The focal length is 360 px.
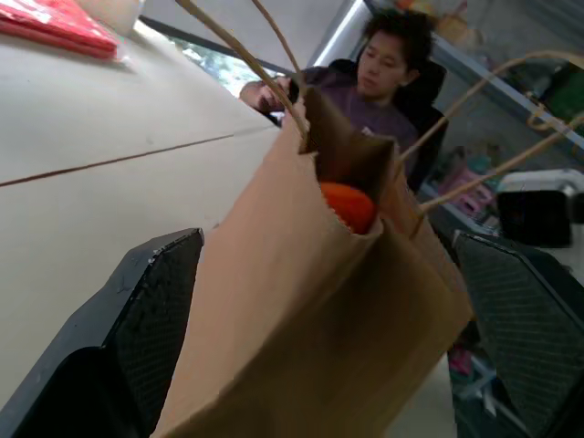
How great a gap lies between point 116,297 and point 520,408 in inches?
3.36

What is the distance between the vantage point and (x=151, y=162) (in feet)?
1.163

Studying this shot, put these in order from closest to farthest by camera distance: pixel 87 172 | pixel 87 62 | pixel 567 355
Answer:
pixel 567 355, pixel 87 172, pixel 87 62

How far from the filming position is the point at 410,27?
40.99 inches

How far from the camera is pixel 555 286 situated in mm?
66

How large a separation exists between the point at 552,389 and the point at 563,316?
14 mm

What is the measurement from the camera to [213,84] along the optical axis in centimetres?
70.4

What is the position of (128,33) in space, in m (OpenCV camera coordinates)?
(-0.287, -0.328, 0.626)

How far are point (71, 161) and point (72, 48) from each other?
0.251 meters

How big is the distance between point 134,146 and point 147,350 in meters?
0.336

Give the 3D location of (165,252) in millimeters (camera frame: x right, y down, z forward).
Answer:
(-27, 7, 78)

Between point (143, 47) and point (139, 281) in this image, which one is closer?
point (139, 281)

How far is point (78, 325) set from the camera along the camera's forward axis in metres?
0.059

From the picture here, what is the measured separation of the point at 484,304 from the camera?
8.8cm

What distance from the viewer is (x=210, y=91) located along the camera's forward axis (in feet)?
2.150

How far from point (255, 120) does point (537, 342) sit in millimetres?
653

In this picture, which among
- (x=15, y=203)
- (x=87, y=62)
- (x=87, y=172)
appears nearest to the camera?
(x=15, y=203)

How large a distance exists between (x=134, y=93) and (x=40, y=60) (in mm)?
103

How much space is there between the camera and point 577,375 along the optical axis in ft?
0.195

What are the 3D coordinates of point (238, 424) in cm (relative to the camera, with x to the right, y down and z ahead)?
(-1.8, 7.0, 12.1)

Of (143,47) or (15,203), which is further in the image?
(143,47)

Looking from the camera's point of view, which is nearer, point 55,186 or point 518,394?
point 518,394

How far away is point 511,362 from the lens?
7.7cm
